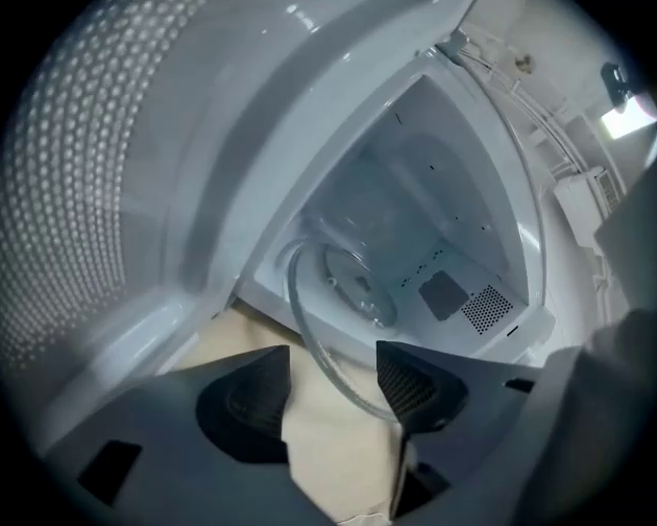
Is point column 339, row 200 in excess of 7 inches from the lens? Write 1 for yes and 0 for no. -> 1
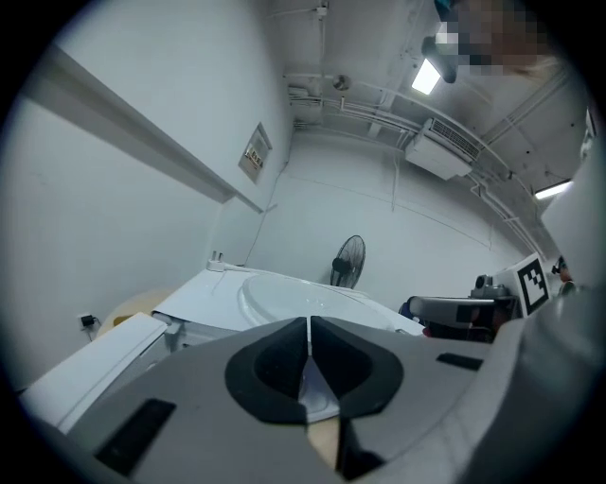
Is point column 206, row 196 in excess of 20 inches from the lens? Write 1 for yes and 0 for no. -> 1
